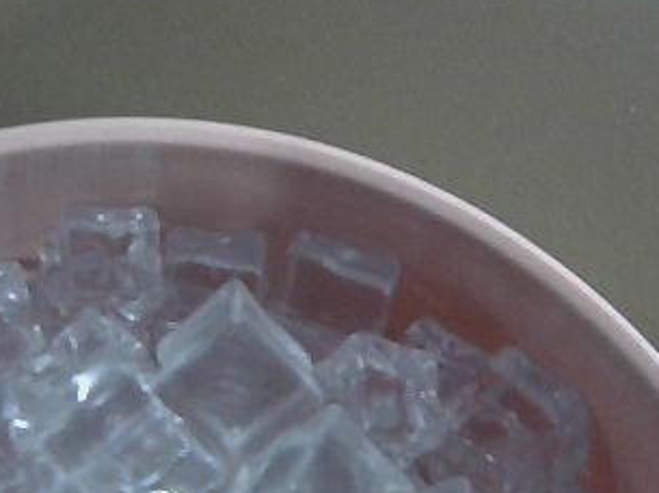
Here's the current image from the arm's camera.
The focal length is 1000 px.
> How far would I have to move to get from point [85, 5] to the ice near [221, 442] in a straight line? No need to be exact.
Roughly 12 cm.
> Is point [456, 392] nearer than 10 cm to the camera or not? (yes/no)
No.
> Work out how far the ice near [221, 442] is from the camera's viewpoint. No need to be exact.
Roughly 17 cm.
